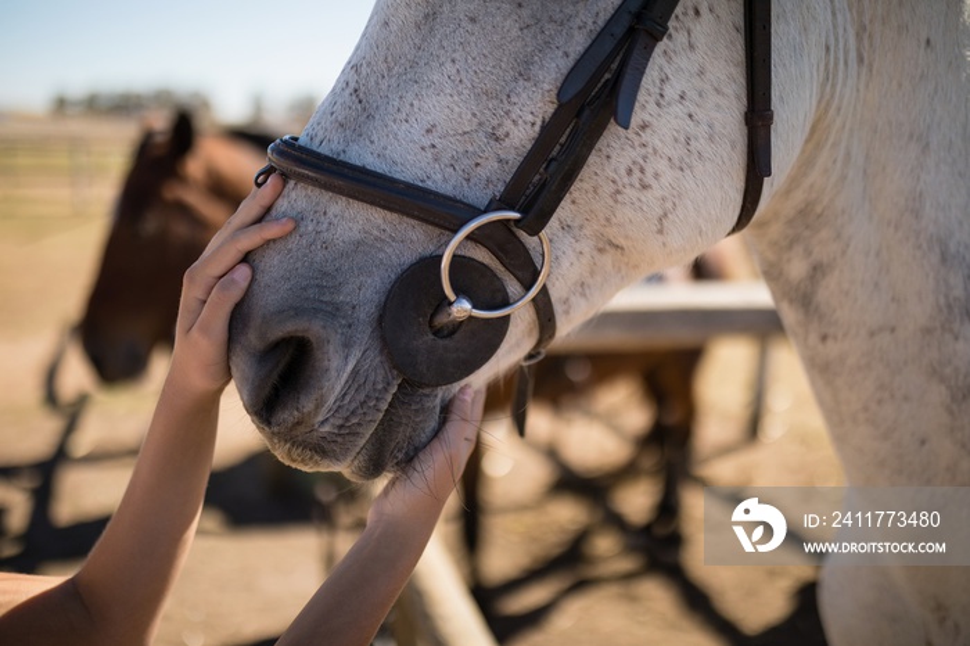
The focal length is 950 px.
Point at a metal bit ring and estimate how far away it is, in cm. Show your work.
Position in the image: (466, 234)
Edges: (441, 258), (548, 273)
Span in the image = sqrt((548 - 441)^2 + (273 - 258)^2) = 108 px
Real span: about 7.8 cm
Distance from the camera = focal length * real span / span in the image = 950 * 7.8 / 108 = 68.6 cm
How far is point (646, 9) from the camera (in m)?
0.691
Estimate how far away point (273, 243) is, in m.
0.698
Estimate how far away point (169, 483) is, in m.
0.745
